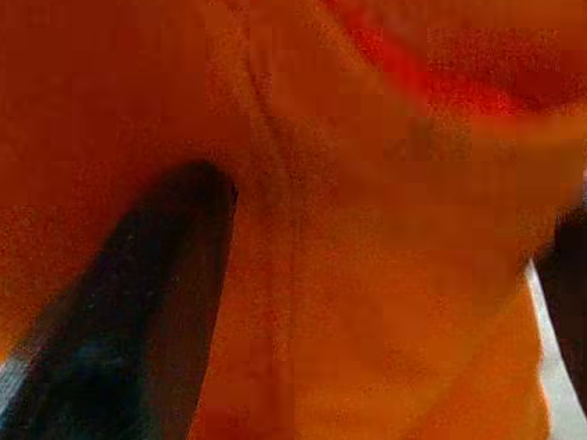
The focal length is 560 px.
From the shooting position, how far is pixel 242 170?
0.092m

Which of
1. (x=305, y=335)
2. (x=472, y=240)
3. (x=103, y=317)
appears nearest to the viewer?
(x=103, y=317)

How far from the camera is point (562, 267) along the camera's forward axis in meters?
0.080

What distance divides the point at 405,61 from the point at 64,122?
2.11 inches

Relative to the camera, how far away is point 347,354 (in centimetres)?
11.0

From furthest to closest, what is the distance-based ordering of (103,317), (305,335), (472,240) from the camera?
1. (305,335)
2. (472,240)
3. (103,317)

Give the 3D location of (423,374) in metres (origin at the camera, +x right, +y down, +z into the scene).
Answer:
(0.026, 0.030, 0.112)

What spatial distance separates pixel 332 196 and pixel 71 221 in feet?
0.142

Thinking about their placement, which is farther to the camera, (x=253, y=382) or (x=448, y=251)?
(x=253, y=382)

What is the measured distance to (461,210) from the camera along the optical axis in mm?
80

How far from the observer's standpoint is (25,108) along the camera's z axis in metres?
0.087

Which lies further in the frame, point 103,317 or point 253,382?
point 253,382

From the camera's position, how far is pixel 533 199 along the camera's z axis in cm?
7.5

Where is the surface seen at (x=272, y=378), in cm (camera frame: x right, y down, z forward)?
(-0.4, 3.1, 11.4)

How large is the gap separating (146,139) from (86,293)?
0.110 feet

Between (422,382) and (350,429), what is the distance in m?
0.018

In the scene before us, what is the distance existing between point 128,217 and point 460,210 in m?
0.047

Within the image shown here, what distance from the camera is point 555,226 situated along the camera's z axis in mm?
79

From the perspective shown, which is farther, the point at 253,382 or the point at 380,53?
the point at 253,382

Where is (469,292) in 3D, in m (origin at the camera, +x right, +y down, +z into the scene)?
(0.030, 0.012, 0.095)

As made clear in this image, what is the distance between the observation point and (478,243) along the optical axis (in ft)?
0.279

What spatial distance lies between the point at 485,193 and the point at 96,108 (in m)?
0.060

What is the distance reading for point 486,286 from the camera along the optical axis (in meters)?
0.092
